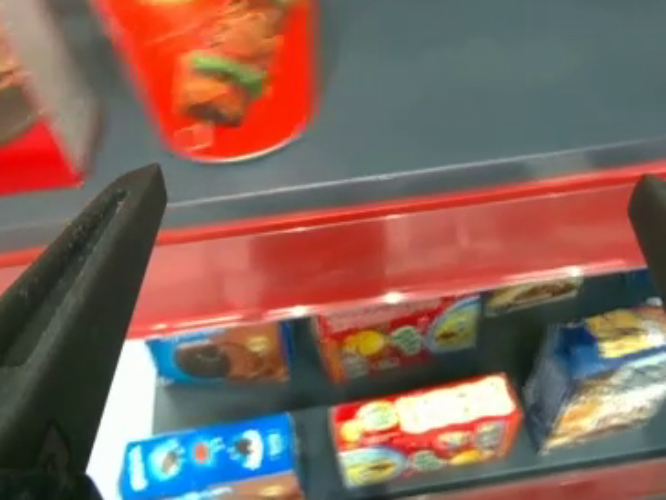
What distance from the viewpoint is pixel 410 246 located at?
0.208m

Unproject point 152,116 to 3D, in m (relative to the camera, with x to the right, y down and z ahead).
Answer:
(-0.064, -0.048, 0.212)

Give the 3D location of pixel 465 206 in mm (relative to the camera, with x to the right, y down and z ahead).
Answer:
(45, -15, 202)

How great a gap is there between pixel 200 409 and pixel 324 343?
0.142 metres

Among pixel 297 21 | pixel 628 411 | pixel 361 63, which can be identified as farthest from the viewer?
pixel 628 411

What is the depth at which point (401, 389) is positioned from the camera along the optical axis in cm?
56.1

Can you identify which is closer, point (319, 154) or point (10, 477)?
point (10, 477)

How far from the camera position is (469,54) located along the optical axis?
24.3 cm

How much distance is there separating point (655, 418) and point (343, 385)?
0.284 m

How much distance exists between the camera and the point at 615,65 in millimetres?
233

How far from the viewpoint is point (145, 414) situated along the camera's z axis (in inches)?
22.52

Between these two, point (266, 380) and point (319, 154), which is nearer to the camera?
point (319, 154)

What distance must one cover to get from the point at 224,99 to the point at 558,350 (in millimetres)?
337

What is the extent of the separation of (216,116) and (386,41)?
92mm

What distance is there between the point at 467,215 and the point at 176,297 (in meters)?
0.106

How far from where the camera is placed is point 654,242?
0.375 ft

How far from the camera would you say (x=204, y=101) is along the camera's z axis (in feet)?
0.646

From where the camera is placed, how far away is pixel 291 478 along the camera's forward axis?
0.464 metres

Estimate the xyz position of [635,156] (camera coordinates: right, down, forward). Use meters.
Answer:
(0.107, -0.033, 0.206)

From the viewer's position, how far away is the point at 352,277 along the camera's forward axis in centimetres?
21.2

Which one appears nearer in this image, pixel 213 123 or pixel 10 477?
pixel 10 477

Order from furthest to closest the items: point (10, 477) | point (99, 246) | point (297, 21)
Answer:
point (297, 21) → point (99, 246) → point (10, 477)

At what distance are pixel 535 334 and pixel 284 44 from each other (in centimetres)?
47.1
